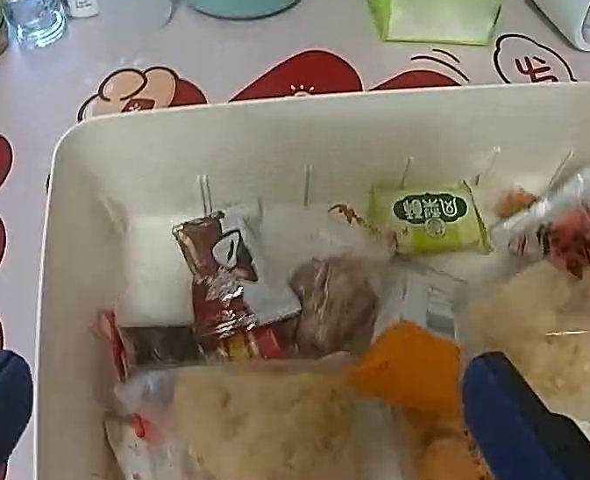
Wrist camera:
the point at (315,90) depth (from camera) (m):
0.380
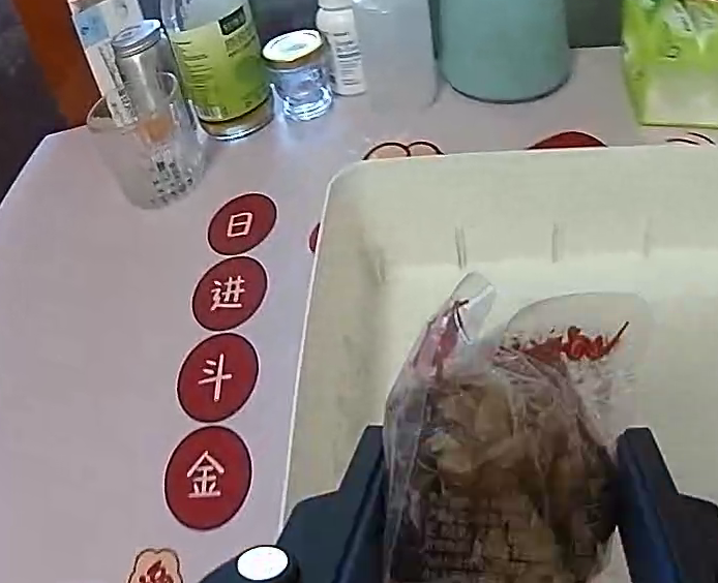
the point at (578,442) depth (from camera) (m):
0.099
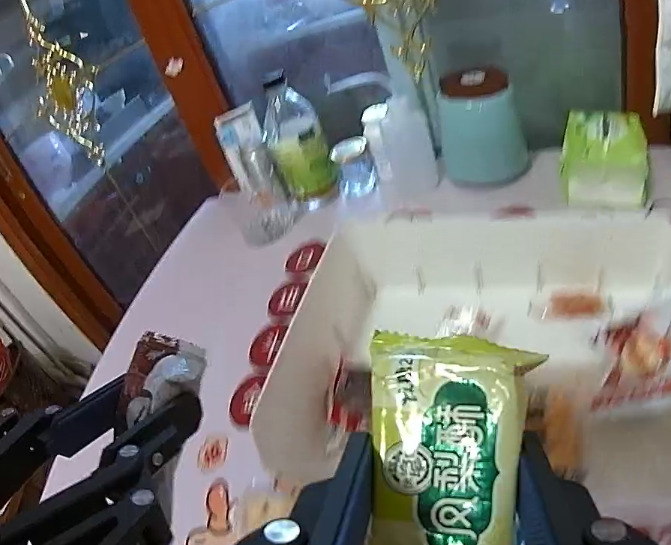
the point at (246,112) depth (from camera) (m):
0.690
